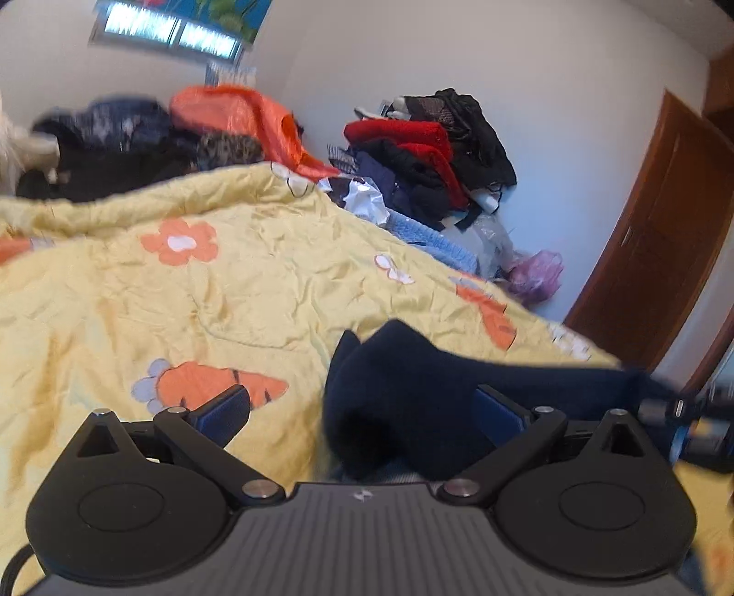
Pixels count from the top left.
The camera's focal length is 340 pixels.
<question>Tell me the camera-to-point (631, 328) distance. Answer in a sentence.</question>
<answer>In camera coordinates, point (631, 328) has a depth of 1.85 m.</answer>
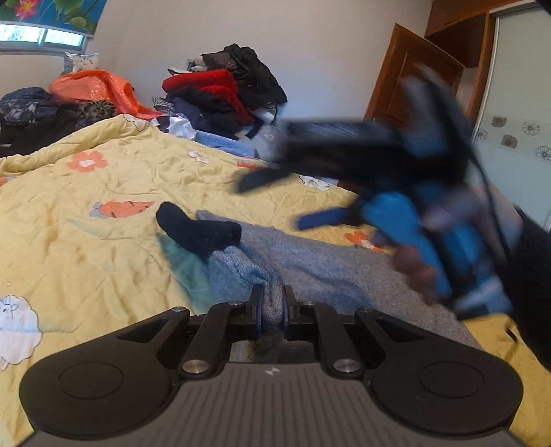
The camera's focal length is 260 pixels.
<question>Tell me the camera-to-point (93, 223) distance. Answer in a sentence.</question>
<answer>In camera coordinates, point (93, 223) has a depth of 0.26 m.</answer>
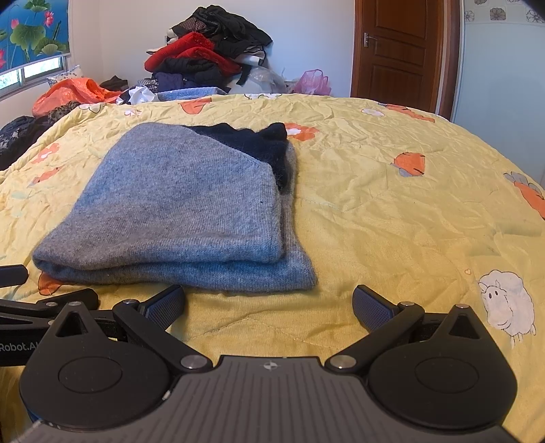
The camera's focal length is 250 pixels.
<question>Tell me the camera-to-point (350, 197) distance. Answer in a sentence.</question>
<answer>In camera coordinates, point (350, 197) has a depth of 0.23 m.</answer>
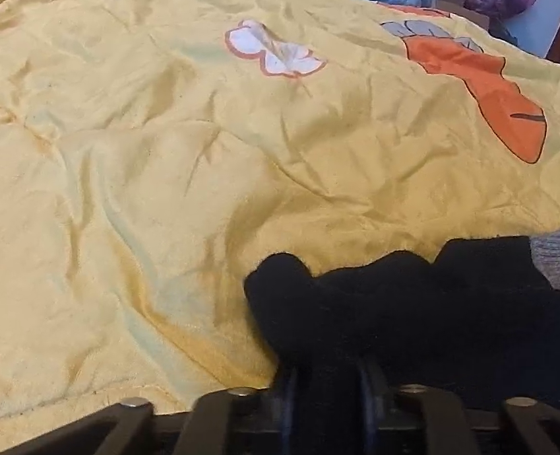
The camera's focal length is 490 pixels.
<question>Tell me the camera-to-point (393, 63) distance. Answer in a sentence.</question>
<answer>In camera coordinates, point (393, 63) has a depth of 0.32 m.</answer>
